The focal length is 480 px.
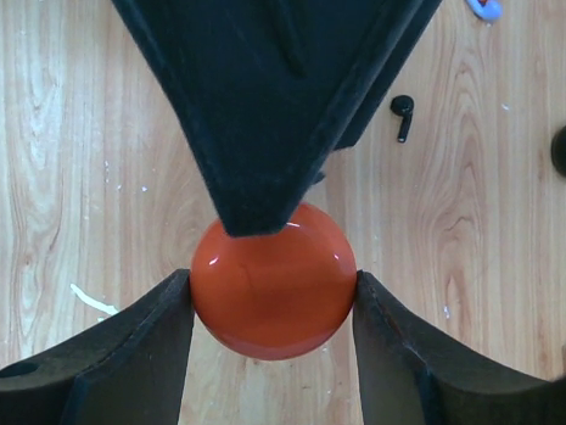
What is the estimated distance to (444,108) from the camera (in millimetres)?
350

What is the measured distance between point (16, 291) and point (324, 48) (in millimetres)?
265

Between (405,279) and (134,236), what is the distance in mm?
188

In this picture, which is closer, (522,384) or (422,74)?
(522,384)

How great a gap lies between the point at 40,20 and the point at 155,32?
251mm

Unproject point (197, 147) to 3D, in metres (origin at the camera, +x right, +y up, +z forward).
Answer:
(-0.015, 0.012, 0.086)

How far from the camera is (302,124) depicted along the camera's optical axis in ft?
0.259

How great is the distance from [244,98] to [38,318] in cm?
25.1

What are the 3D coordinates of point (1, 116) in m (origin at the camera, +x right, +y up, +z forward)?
(-0.160, 0.055, 0.272)

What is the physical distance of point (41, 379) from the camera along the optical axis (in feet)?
0.223

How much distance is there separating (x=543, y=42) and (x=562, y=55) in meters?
0.022

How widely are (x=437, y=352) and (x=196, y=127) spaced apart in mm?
59

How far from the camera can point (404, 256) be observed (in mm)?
339

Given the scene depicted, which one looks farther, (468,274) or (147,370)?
(468,274)

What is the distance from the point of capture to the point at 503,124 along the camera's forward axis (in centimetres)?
36.4

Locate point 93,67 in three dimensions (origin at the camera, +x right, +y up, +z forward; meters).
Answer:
(-0.113, 0.086, 0.286)

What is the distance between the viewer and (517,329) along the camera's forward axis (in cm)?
36.4

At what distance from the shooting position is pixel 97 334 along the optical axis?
94 mm

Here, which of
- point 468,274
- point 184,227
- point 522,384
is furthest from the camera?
point 468,274

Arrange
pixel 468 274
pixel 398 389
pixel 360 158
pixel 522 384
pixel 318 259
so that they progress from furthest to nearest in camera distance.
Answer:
pixel 468 274, pixel 360 158, pixel 318 259, pixel 398 389, pixel 522 384

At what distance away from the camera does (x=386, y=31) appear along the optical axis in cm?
6.8

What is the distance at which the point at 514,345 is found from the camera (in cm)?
36.3

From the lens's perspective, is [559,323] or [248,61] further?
[559,323]
